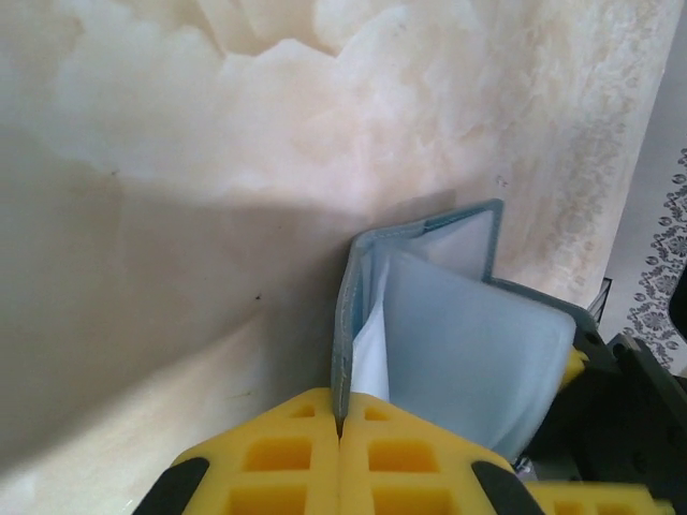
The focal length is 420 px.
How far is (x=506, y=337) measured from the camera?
0.12 metres

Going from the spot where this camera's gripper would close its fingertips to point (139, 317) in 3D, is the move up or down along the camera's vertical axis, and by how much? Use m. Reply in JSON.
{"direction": "up", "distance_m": 0.022}

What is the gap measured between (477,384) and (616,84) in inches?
13.38

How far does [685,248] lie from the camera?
0.57m

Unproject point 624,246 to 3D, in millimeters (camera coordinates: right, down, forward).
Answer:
(425, -22, 617)

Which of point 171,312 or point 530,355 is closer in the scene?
point 171,312

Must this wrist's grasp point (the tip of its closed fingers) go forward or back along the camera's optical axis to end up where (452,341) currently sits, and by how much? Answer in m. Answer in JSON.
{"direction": "forward", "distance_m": 0.033}

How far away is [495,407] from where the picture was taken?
121 millimetres

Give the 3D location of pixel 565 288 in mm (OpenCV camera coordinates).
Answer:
(224, 26, 410)

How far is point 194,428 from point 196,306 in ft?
0.11

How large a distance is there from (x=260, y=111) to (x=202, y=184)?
2.2 cm

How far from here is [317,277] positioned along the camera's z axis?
0.13 metres

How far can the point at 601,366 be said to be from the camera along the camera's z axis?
14.7 centimetres

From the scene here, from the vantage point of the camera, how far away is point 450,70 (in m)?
0.15

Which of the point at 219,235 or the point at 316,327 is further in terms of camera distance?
the point at 316,327

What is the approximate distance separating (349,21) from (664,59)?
0.54 meters

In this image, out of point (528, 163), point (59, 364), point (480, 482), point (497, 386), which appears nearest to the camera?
point (480, 482)

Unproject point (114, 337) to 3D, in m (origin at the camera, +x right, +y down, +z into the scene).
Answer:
(-0.046, 0.016, 0.087)

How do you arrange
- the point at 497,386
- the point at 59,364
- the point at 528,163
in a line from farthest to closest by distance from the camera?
1. the point at 528,163
2. the point at 497,386
3. the point at 59,364

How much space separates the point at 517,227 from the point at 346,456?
22.6cm

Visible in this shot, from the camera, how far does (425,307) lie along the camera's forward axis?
0.13 metres

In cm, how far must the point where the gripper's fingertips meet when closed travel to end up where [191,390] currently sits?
3.9

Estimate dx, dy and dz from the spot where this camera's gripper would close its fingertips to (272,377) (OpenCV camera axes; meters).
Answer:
(-0.020, 0.001, 0.033)

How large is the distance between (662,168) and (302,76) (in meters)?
0.65

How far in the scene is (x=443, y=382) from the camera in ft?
0.42

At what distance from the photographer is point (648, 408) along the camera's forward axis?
137 mm

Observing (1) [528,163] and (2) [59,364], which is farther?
(1) [528,163]
